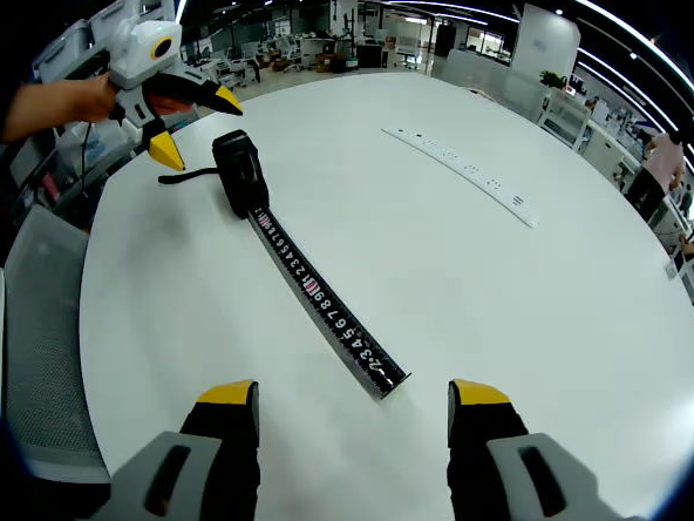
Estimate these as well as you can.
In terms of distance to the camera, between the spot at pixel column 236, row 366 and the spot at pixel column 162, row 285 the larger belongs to the spot at pixel column 162, row 285.
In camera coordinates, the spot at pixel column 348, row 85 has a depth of 61 cm.
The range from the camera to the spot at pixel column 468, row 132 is 43 cm.
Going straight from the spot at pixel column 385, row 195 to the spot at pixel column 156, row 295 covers 28 cm.
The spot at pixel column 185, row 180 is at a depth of 33 cm.
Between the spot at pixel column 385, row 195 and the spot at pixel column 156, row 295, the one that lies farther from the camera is the spot at pixel column 385, row 195.
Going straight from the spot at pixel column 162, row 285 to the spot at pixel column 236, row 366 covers 13 cm.
